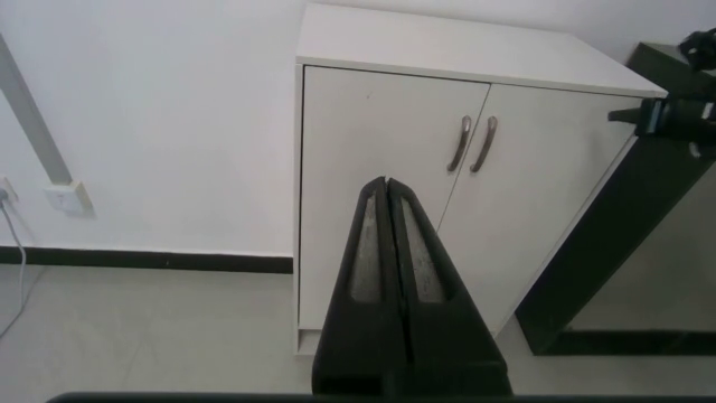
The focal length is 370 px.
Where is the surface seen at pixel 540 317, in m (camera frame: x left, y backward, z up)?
(-0.578, -1.128, -0.349)

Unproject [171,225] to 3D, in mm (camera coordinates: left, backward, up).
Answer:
(564, -1115, -61)

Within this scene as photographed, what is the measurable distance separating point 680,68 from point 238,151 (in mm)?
992

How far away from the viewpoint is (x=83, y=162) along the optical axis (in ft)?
3.138

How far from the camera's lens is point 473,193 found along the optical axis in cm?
68.7

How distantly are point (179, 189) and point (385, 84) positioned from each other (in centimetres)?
74.8

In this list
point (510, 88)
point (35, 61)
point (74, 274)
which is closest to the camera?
point (510, 88)

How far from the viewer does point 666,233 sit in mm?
802

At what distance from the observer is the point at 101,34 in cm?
76.2

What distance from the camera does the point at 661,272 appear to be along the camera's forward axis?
2.994 feet

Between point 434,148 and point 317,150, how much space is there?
19.6cm

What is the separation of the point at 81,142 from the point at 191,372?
67.7 cm

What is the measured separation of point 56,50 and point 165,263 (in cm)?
67.9

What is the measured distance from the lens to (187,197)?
3.440 ft

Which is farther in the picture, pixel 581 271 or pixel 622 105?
pixel 581 271

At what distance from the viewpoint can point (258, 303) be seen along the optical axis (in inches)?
46.77

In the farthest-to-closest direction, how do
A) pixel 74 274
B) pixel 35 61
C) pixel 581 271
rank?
pixel 74 274 → pixel 581 271 → pixel 35 61

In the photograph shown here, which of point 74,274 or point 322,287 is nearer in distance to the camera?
point 322,287

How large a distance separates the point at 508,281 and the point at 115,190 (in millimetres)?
1080

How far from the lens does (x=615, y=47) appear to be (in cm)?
85.7

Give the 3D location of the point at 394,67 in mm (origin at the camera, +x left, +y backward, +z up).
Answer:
(-55, -513, 194)

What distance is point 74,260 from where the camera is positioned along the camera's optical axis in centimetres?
118.0

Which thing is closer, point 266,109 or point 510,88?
point 510,88
